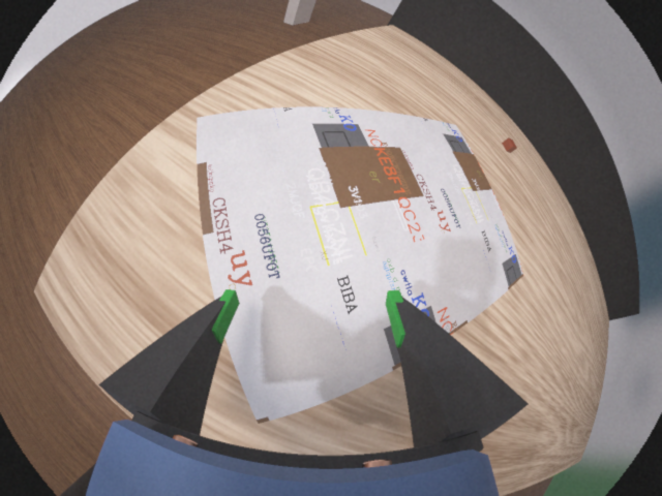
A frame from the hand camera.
The picture puts the cube near column 509, row 145 at a depth of 28 centimetres.
The distance from the camera to the point at column 568, row 336 comes out to 23 centimetres.
The vector from the point at column 494, row 369 to the cube near column 509, row 145 has a length of 35 centimetres.
Straight-line distance, the point at column 295, row 253 to the point at column 155, row 169: 11 centimetres.
Between the point at column 155, row 169 and the point at column 494, row 369, the one that lies farther from the camera is the point at column 494, row 369.
